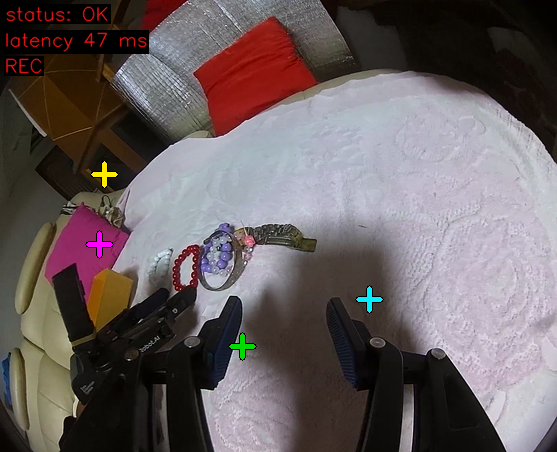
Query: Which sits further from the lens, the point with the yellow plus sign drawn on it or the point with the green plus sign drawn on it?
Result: the point with the yellow plus sign drawn on it
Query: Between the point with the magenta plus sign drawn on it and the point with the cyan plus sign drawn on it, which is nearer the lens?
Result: the point with the cyan plus sign drawn on it
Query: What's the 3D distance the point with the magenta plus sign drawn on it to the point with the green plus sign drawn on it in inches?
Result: around 29.2 inches
